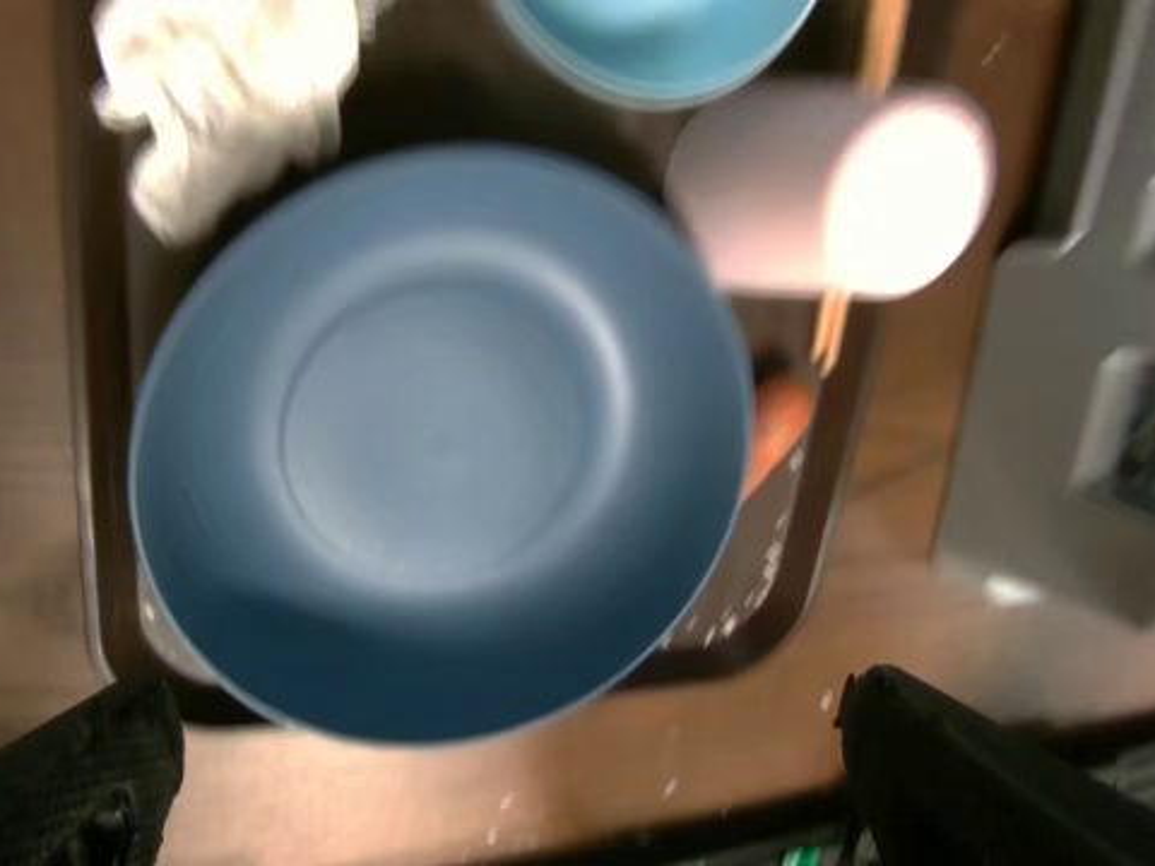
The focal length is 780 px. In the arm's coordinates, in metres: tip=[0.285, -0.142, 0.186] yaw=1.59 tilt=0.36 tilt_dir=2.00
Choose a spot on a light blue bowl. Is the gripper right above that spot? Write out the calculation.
Light blue bowl: at (653, 56)
Where the gripper would land: (321, 364)
Gap right in the picture ≈ 0.105 m
Gap up in the picture ≈ 0.099 m
Picture right, in the arm's axes = (cos(yaw), sin(yaw)) = (cos(1.59), sin(1.59)) = (-0.019, 1.000)
Picture up, in the arm's axes = (-sin(yaw), cos(yaw)) = (-1.000, -0.019)
Move = gap right * picture right + gap up * picture up = 0.105 * (-0.019, 1.000) + 0.099 * (-1.000, -0.019) = (-0.101, 0.103) m
New position = tip + move = (0.285, -0.142) + (-0.101, 0.103) = (0.184, -0.039) m
Distance to move = sqrt((-0.101)^2 + 0.103^2) = 0.144 m
Lined up (within 0.02 m)? 0.144 >= 0.02, so no
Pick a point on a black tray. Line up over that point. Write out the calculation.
Black tray: at (448, 85)
Where the gripper would land: (321, 364)
Gap right in the picture ≈ 0.046 m
Gap up in the picture ≈ 0.091 m
Picture right, in the arm's axes = (cos(yaw), sin(yaw)) = (cos(1.59), sin(1.59)) = (-0.019, 1.000)
Picture up, in the arm's axes = (-sin(yaw), cos(yaw)) = (-1.000, -0.019)
Move = gap right * picture right + gap up * picture up = 0.046 * (-0.019, 1.000) + 0.091 * (-1.000, -0.019) = (-0.092, 0.044) m
New position = tip + move = (0.285, -0.142) + (-0.092, 0.044) = (0.193, -0.098) m
Distance to move = sqrt((-0.092)^2 + 0.044^2) = 0.102 m
Lined up to begin with (within 0.02 m)? 0.102 >= 0.02, so no
